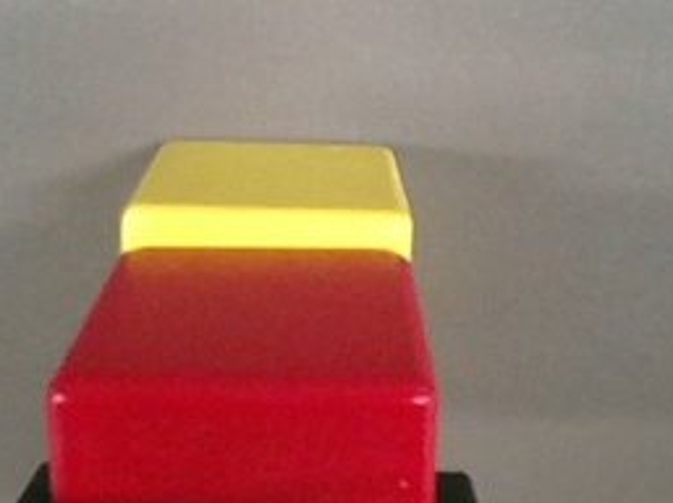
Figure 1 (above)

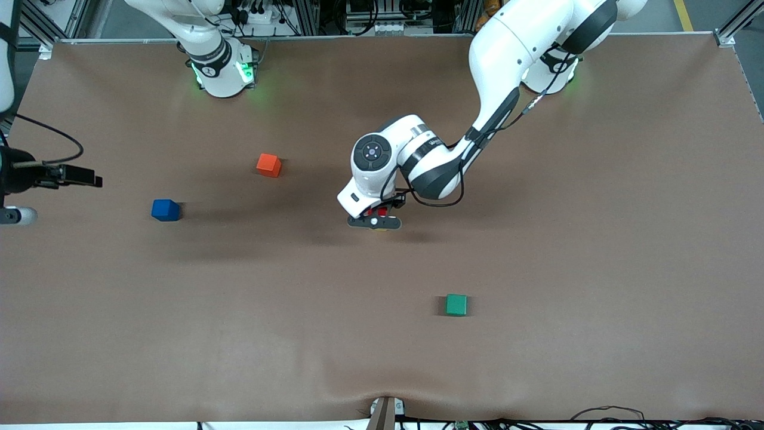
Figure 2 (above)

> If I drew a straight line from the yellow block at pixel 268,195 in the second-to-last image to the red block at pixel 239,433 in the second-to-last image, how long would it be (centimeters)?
6.5 centimeters.
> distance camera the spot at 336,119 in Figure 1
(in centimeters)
22.2 centimeters.
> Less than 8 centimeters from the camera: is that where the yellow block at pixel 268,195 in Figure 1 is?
No.
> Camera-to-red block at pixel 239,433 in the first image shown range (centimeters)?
13.2 centimeters.
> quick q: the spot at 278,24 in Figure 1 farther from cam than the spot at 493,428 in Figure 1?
No.
